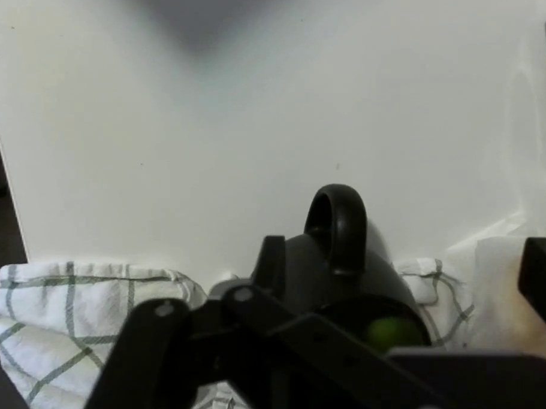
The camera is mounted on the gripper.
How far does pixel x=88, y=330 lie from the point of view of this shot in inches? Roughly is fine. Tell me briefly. Around 11in.
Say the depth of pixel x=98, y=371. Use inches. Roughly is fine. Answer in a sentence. The depth is 12in.
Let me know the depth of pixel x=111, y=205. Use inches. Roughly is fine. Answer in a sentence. It's about 11in away.
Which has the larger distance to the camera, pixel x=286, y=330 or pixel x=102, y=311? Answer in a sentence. My answer is pixel x=102, y=311.
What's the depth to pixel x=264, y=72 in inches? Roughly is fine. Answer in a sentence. It's roughly 11in from the lens.
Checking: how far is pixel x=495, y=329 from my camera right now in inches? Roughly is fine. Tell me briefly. 13in from the camera.
